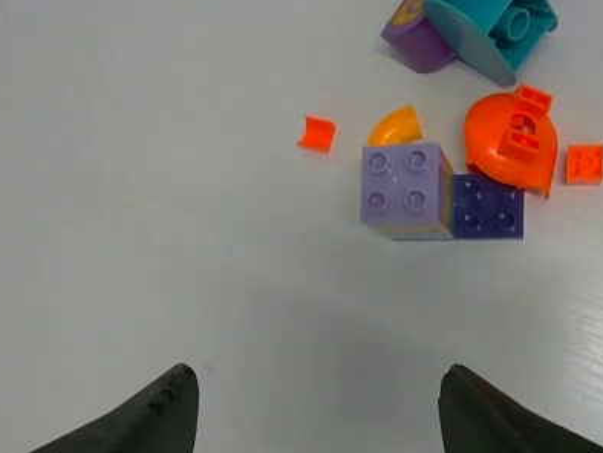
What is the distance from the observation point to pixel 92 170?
1.257 feet

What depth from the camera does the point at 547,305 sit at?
277 millimetres

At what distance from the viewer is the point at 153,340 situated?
13.84 inches

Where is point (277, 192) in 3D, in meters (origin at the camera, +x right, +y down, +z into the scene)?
(-0.013, -0.018, 0.336)

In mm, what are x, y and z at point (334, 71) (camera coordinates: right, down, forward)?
(18, -83, 333)

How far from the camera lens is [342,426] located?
30.4 centimetres

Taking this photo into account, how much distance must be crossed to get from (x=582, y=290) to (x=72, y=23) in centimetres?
34.5

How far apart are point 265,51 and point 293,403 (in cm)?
19.6

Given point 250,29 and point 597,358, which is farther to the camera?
point 250,29

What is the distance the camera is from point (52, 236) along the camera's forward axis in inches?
15.28

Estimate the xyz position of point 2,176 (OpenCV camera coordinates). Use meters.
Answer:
(-0.198, -0.032, 0.409)

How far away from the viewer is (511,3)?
27.0cm

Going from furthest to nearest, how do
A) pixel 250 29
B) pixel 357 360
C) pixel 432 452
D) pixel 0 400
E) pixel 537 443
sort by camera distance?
pixel 0 400
pixel 250 29
pixel 357 360
pixel 432 452
pixel 537 443

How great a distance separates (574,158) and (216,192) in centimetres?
18.9

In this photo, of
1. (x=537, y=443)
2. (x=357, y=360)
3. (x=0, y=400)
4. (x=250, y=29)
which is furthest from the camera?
(x=0, y=400)

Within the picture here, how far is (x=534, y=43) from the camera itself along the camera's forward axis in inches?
10.70

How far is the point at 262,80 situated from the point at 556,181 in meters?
0.168

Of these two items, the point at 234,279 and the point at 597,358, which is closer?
the point at 597,358

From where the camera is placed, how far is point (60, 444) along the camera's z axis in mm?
93

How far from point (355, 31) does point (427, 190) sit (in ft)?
0.430

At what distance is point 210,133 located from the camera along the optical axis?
1.168 ft

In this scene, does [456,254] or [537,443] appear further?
[456,254]

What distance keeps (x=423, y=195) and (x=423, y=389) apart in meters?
0.110
